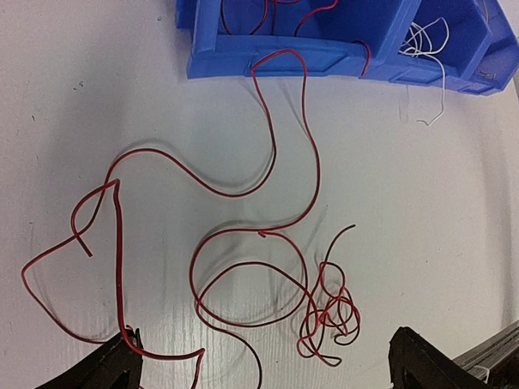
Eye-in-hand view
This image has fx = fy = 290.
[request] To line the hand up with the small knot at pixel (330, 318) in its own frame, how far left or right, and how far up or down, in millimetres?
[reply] The gripper should go 55 mm to the right and 102 mm down.
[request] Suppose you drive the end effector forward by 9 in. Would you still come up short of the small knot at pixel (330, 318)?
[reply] No
